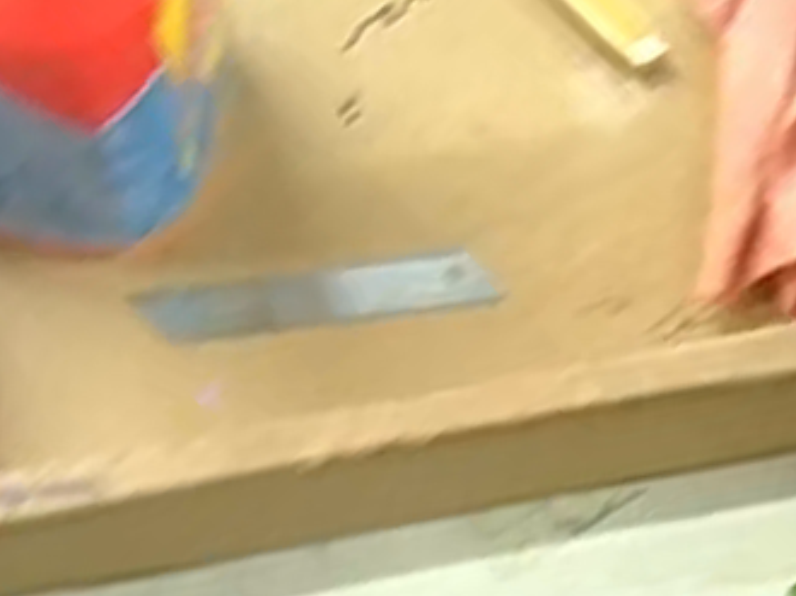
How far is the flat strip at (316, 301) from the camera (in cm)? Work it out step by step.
Edge pixels: (143, 320), (489, 275)
Physical span ≈ 9.7 cm
Apparent span = sqrt((489 - 143)^2 + (320 - 275)^2) = 349 px
Focal length ≈ 1560 px
Distance from the camera = focal length * physical span / apparent span = 1560 * 9.7 / 349 = 43.4 cm
